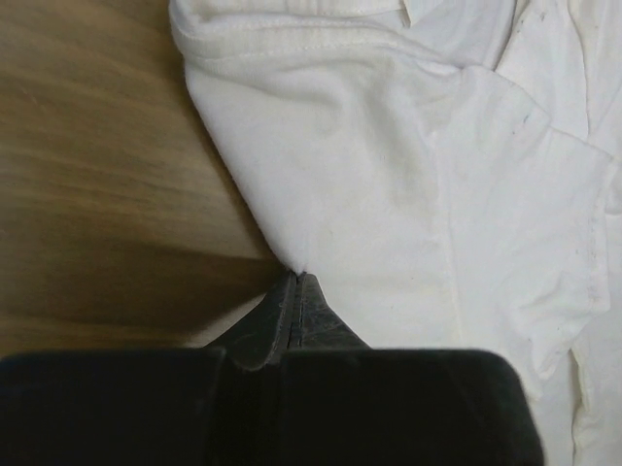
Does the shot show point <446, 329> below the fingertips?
Yes.

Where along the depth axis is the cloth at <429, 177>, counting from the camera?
About 17.4 cm.

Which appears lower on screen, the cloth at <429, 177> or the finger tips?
The finger tips.

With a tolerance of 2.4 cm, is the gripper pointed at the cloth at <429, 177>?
No.

